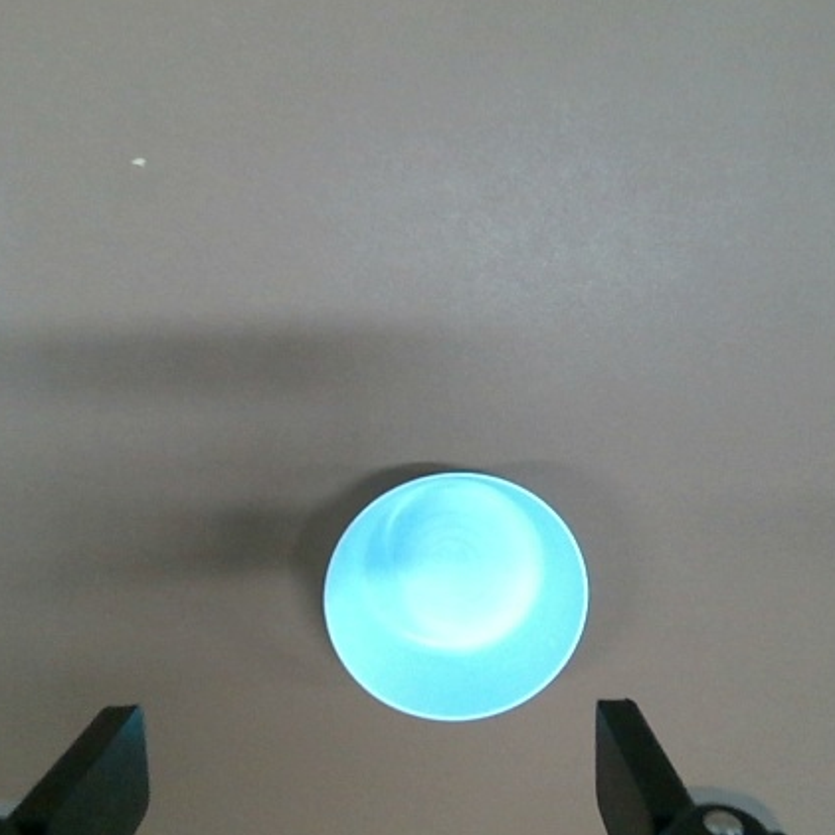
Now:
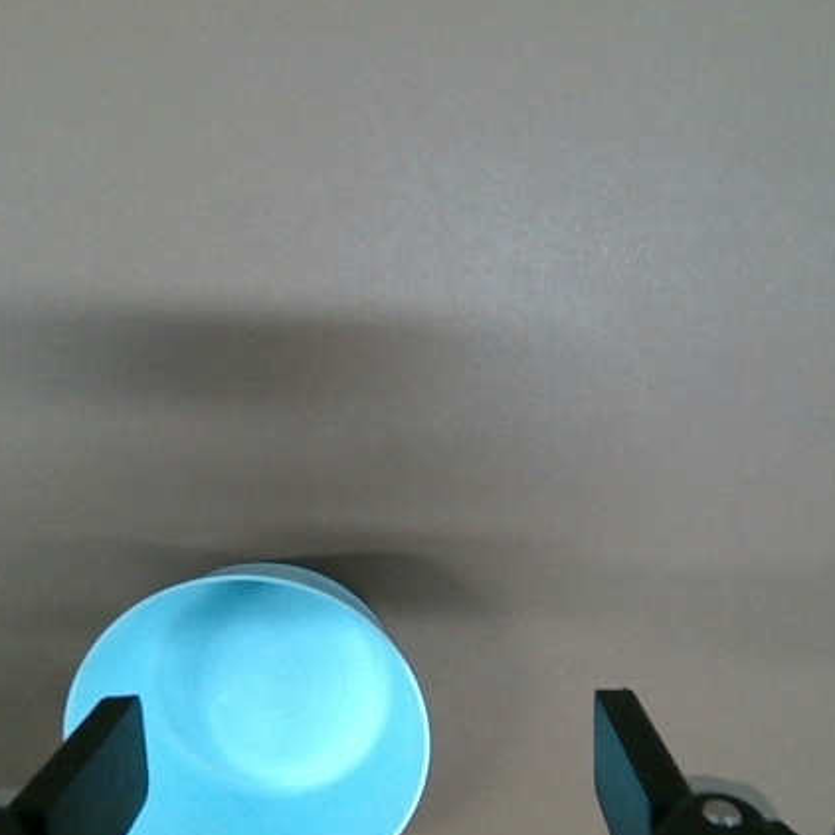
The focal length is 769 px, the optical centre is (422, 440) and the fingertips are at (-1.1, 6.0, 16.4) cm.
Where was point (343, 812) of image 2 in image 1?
[514, 658]
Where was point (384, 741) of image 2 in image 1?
[539, 606]
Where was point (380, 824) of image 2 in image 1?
[547, 659]
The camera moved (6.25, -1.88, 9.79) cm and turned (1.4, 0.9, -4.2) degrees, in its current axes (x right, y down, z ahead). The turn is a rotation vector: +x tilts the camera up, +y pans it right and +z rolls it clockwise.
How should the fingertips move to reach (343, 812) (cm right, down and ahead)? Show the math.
In image 1: (514, 658)
Lens distortion: small
Corrected for the turn = (514, 658) rotated by (-1.4, -0.9, 4.2) degrees = (485, 684)
Shift in x = 485 − 343 = 142 px
Pixels from centre = 485 − 422 = 63 px
Depth = (focal length × move right − pixels from centre × move ahead) / shift = (769 × 6.25 − 63 × 9.79) / 142 = (4806.25 − 616.77) / 142 = 4189.48 / 142 = 29.5 cm
Right of the camera = (x − centre x) × depth / focal length = (343 − 422) × 29.5 / 769 = -3.0 cm
Down from the camera = (y − centre y) × depth / focal length = (812 − 440) × 29.5 / 769 = 14.3 cm
Offset = (right, down, depth) − fingertips = (-3.0, 14.3, 29.5) − (-1.1, 6.0, 16.4) = (-1.9, 8.3, 13.1) cm
Between the fingers? no
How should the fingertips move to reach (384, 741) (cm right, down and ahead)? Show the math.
In image 1: (539, 606)
Lens distortion: small
Corrected for the turn = (539, 606) rotated by (-1.4, -0.9, 4.2) degrees = (514, 633)
Shift in x = 514 − 384 = 130 px
Pixels from centre = 514 − 422 = 92 px
Depth = (focal length × move right − pixels from centre × move ahead) / shift = (769 × 6.25 − 92 × 9.79) / 130 = (4806.25 − 900.68) / 130 = 3905.57 / 130 = 30.0 cm
Right of the camera = (x − centre x) × depth / focal length = (384 − 422) × 30.0 / 769 = -1.5 cm
Down from the camera = (y − centre y) × depth / focal length = (741 − 440) × 30.0 / 769 = 11.7 cm
Offset = (right, down, depth) − fingertips = (-1.5, 11.7, 30.0) − (-1.1, 6.0, 16.4) = (-0.4, 5.7, 13.6) cm
Between the fingers? no
